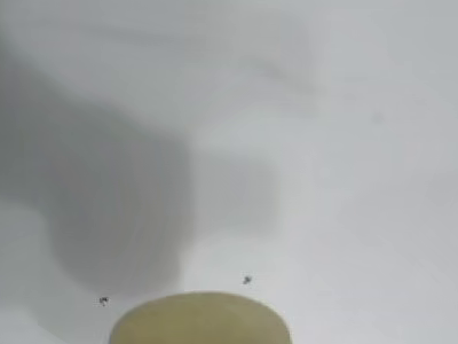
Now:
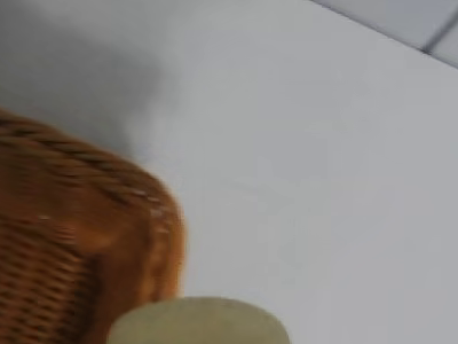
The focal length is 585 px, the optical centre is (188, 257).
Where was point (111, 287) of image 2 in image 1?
out of view
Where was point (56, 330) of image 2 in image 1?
out of view
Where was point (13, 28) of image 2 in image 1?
out of view
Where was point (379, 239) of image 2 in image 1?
out of view
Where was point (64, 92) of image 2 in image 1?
out of view
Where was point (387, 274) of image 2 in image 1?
out of view
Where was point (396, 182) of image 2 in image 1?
out of view
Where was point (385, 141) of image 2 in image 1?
out of view
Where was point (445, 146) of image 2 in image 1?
out of view
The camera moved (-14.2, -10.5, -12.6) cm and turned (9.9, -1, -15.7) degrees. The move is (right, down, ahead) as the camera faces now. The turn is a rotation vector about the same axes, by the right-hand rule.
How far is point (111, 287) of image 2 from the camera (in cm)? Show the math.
Same point in image 1: out of view, so can't triangulate
Depth by eye ≈ 29.8 cm
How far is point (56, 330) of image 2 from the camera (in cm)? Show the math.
Same point in image 1: out of view, so can't triangulate
Depth by eye ≈ 30.6 cm
